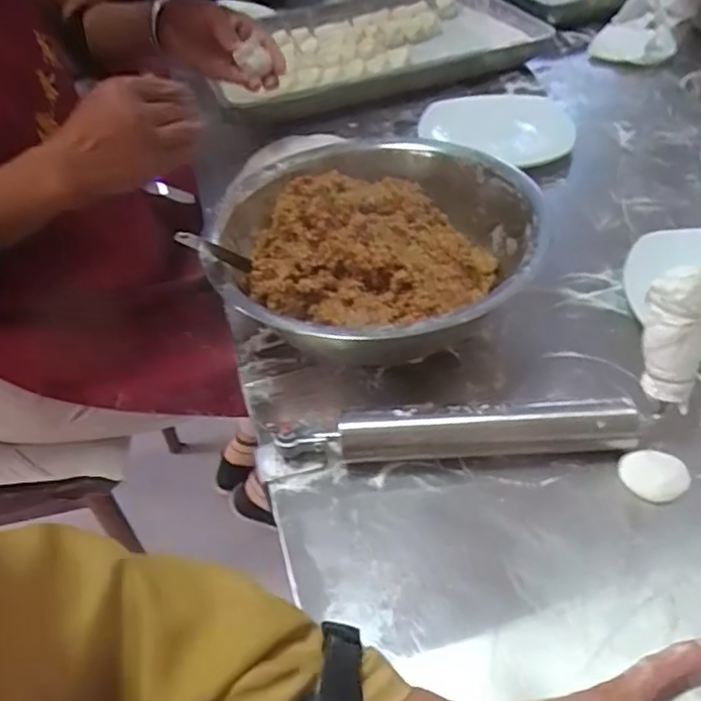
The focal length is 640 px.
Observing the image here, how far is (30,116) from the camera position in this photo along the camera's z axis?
63.1 centimetres

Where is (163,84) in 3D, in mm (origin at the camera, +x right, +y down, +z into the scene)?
(-168, -239, 572)

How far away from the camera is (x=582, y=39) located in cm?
94.8

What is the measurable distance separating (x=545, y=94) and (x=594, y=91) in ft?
0.258

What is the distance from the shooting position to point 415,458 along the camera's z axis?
1.467ft

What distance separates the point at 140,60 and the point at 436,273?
1.938ft

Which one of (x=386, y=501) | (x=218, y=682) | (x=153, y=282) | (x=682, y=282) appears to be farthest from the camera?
(x=153, y=282)

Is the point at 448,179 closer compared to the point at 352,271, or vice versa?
the point at 352,271

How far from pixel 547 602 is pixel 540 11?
0.945 m

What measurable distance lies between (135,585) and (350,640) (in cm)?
10.9

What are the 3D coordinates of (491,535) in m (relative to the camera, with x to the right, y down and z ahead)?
(0.092, 0.121, 0.415)

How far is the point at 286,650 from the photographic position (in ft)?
0.943

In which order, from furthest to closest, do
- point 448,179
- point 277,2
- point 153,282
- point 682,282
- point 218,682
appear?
1. point 277,2
2. point 153,282
3. point 448,179
4. point 682,282
5. point 218,682

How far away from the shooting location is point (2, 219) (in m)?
0.574

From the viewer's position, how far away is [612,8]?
1.005 metres

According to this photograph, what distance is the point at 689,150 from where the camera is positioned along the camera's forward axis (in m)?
0.731

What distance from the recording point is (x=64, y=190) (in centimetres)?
55.6

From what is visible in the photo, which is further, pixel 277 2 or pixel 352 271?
pixel 277 2

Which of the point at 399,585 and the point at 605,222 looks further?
the point at 605,222

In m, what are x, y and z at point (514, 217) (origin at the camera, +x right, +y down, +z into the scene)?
(0.144, -0.116, 0.556)

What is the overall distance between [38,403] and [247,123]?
54.5 cm

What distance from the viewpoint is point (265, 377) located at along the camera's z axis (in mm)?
544

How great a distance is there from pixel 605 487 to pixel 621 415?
50 mm
